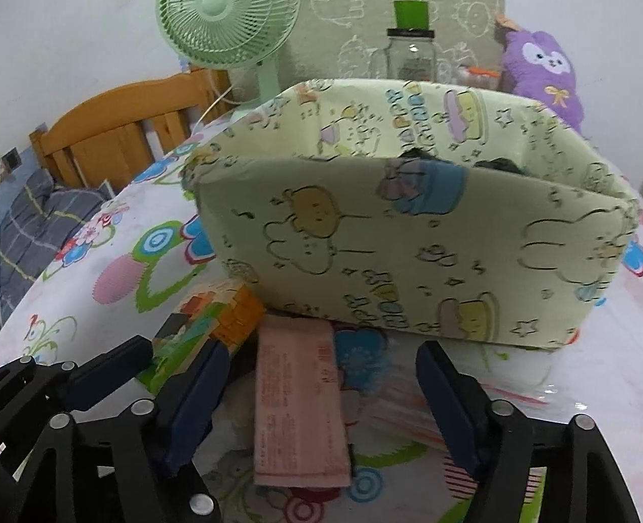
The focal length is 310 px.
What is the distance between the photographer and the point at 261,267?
14.3cm

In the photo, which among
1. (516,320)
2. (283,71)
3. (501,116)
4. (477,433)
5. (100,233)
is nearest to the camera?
(477,433)

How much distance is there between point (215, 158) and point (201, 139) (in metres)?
0.41

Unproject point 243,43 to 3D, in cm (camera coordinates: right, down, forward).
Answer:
(-10.4, -28.9, 33.0)

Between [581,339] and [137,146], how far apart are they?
94.5cm

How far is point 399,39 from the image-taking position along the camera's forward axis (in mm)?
344

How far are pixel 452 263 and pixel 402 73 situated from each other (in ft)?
1.23

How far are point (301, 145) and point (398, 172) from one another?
0.469 feet

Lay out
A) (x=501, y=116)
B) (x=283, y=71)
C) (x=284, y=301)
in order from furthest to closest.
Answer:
1. (x=283, y=71)
2. (x=501, y=116)
3. (x=284, y=301)

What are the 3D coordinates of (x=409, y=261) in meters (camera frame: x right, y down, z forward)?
(0.035, 0.000, 0.120)

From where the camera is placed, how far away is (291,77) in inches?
21.54

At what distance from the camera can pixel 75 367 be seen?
100 millimetres

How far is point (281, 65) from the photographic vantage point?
0.53m

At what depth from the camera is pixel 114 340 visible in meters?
0.18

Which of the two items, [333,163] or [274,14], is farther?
[274,14]

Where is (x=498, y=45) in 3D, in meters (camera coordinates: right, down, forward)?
(0.320, -0.393, 0.394)

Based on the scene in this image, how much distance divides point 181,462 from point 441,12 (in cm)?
64.0

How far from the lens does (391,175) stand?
0.10 meters

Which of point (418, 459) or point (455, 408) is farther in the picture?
point (418, 459)

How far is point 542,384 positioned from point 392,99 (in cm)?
21.2

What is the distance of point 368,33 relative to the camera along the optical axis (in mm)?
453

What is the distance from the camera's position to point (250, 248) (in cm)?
13.6

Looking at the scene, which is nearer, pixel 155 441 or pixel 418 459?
pixel 155 441
